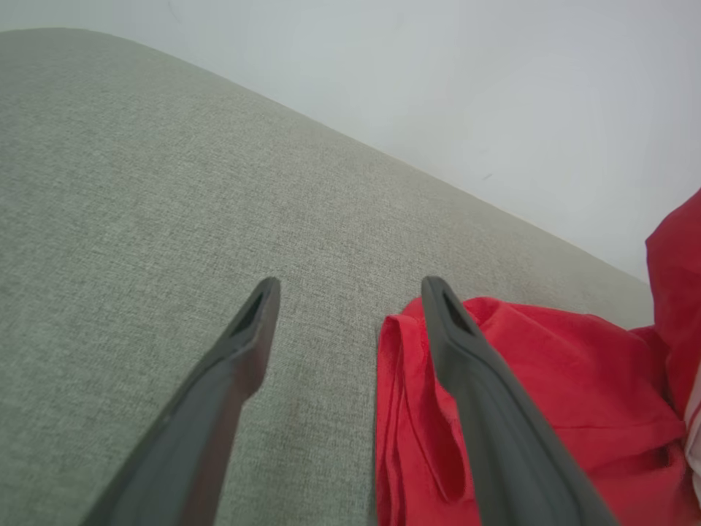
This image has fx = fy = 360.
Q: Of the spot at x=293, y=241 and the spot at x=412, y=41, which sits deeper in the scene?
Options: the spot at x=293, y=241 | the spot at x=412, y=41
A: the spot at x=412, y=41
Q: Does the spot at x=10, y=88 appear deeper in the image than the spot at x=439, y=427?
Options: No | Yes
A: Yes
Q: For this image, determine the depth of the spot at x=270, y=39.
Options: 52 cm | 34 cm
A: 52 cm
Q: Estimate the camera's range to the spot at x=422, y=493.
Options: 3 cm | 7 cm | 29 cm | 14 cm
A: 14 cm
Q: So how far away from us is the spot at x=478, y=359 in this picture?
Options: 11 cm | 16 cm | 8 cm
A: 8 cm
